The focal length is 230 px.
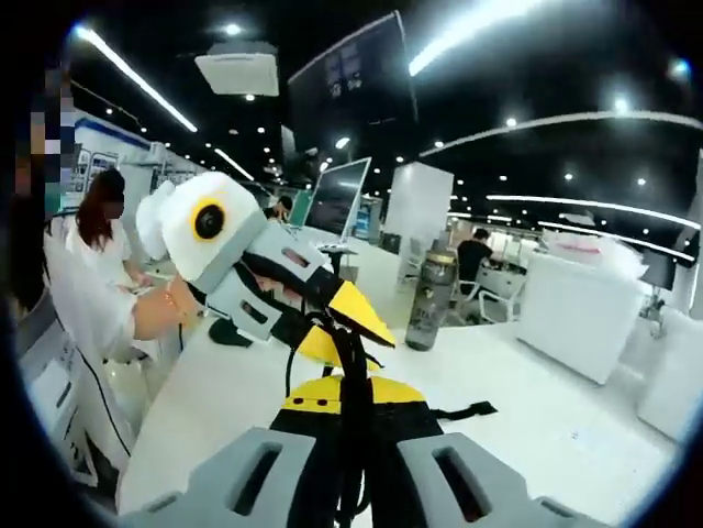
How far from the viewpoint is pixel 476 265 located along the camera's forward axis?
255.3 centimetres

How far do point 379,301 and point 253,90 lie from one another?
9.634 ft

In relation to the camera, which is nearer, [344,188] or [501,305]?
[344,188]

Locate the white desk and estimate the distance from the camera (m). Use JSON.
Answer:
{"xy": [527, 418], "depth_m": 0.251}

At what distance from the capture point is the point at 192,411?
0.19 meters

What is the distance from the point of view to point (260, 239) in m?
0.16

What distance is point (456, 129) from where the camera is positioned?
3095 mm

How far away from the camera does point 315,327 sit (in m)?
0.13

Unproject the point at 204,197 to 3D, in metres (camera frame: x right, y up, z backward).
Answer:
(-0.094, 0.040, -0.110)

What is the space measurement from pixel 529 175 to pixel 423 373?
4.87 meters

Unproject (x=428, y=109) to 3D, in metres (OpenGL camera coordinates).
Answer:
(0.966, 2.298, -2.791)

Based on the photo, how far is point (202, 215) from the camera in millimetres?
111

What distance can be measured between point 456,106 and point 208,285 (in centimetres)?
355.3

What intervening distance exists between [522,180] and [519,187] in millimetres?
357

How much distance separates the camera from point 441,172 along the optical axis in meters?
4.65

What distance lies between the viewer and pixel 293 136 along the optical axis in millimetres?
854

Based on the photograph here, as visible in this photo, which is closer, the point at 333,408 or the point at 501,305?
the point at 333,408

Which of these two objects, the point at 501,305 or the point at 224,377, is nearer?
the point at 224,377
